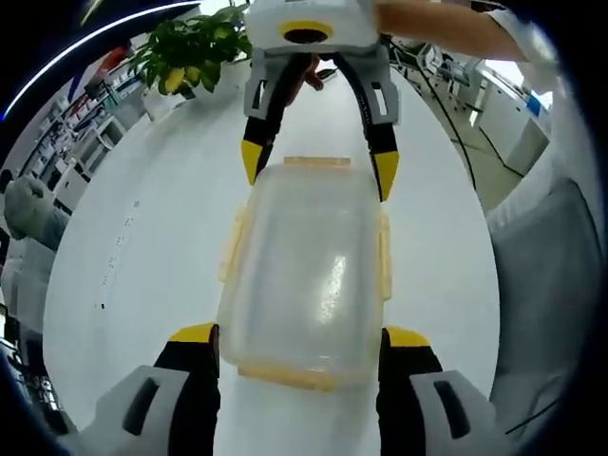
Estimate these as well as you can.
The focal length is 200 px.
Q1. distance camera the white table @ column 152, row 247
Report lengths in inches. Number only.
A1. 9.5

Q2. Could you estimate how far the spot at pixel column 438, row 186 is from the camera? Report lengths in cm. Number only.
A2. 23.1

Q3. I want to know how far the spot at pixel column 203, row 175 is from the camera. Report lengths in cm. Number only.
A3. 29.6

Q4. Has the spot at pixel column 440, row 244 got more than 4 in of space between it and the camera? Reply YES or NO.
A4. YES

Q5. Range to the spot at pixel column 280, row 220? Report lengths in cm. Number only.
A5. 17.6

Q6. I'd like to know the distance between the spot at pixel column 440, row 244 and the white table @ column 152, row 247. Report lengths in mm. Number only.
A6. 388

